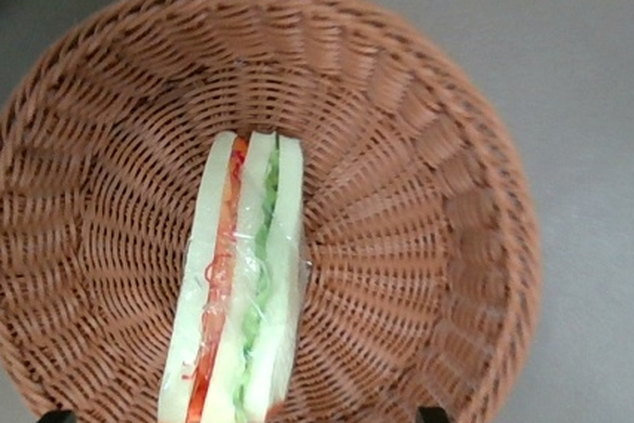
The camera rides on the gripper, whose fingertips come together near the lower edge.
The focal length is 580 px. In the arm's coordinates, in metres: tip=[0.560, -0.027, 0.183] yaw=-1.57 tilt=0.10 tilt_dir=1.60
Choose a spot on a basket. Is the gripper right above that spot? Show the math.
Basket: at (420, 303)
Going straight down, the gripper lands at: (330, 269)
Offset right in the image ≈ 0.051 m
Offset up in the image ≈ -0.021 m
Image right, in the arm's axes = (cos(yaw), sin(yaw)) = (cos(-1.57), sin(-1.57)) = (0.001, -1.000)
Image up, in the arm's axes = (-sin(yaw), cos(yaw)) = (1.000, 0.001)
Move = offset right × image right + offset up × image up = 0.051 × (0.001, -1.000) + (-0.021) × (1.000, 0.001) = (-0.021, -0.051) m
New position = tip + move = (0.560, -0.027) + (-0.021, -0.051) = (0.539, -0.078) m
Distance to move = √((-0.021)² + (-0.051)²) = 0.055 m
Lined up (within 0.02 m)? 0.055 ≥ 0.02, so no
